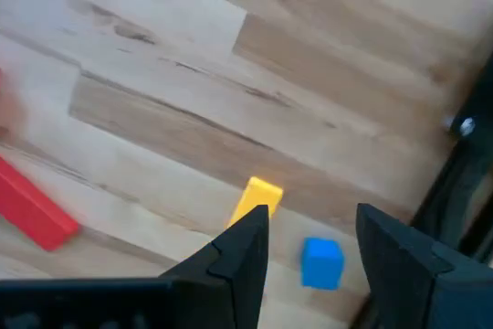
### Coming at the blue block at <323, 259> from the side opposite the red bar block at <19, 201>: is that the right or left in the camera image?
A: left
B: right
B

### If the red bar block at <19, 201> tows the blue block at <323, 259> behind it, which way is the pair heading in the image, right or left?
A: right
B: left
B

